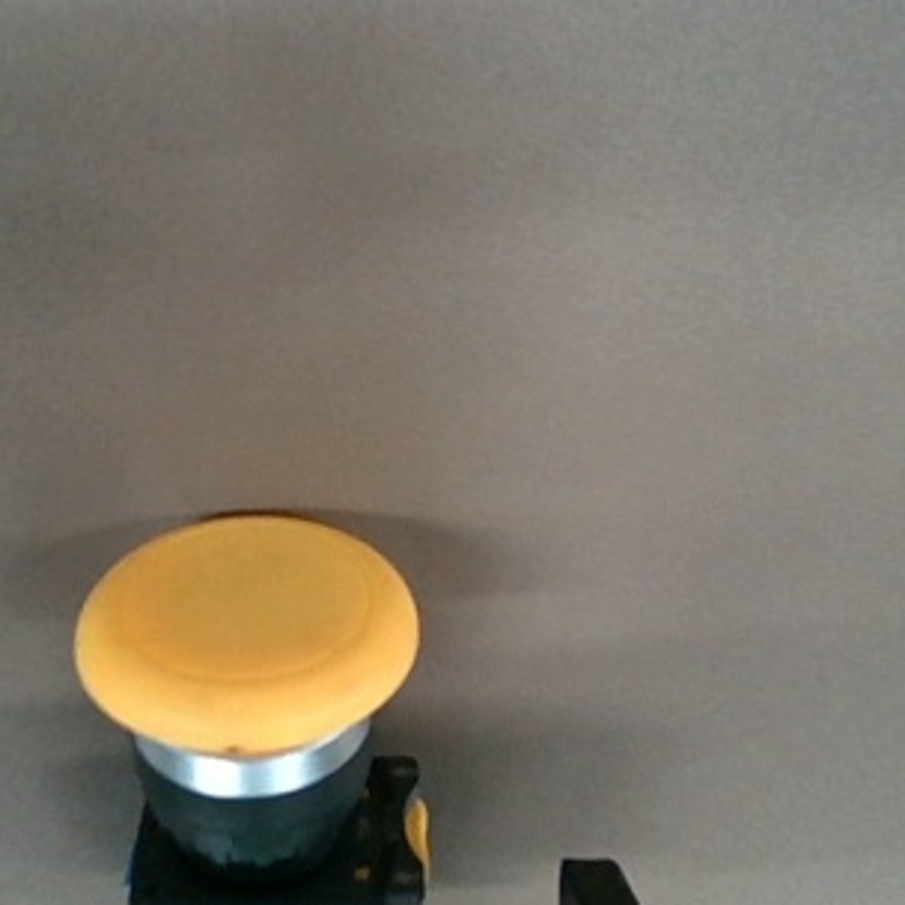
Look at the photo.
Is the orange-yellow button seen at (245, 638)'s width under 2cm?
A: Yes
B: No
B
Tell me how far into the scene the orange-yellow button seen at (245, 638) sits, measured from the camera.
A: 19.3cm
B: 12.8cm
B
